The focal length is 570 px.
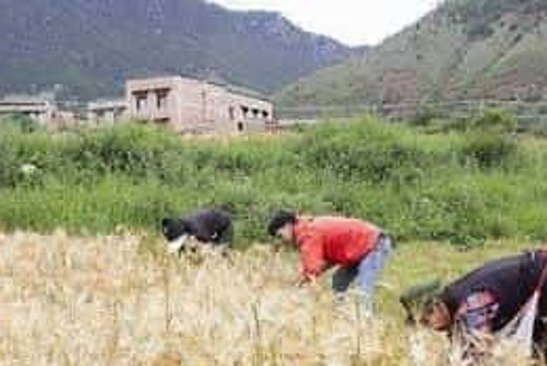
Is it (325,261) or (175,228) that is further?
(175,228)

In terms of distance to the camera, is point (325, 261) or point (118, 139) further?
point (118, 139)

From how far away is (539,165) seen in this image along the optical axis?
720 inches

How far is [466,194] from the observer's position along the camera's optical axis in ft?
49.2

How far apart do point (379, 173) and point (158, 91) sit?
31214 millimetres

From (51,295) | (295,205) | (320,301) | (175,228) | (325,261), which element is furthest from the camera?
(295,205)

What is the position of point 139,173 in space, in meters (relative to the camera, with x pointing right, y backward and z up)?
(-3.63, -15.99, 0.15)

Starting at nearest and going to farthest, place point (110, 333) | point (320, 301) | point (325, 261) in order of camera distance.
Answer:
1. point (110, 333)
2. point (320, 301)
3. point (325, 261)

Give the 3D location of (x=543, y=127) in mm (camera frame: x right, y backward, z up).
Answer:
(15498, -33707, 2950)

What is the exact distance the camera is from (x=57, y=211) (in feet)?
42.5

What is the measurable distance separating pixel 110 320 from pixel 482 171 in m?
16.4

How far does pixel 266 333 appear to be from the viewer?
108 inches

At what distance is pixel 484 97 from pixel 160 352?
263 ft

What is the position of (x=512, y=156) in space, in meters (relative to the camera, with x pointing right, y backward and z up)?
(7.69, -18.78, 0.72)

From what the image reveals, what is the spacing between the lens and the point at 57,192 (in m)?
14.0

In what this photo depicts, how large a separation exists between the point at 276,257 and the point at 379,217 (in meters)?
6.72

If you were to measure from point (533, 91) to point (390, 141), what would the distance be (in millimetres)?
64889

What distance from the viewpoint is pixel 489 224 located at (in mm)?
13623

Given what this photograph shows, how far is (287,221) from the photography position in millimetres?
7310

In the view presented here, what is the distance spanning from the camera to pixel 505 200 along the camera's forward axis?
15147 mm

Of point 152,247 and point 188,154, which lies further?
point 188,154

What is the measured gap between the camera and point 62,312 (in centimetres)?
403

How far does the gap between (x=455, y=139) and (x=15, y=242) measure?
14.7 meters
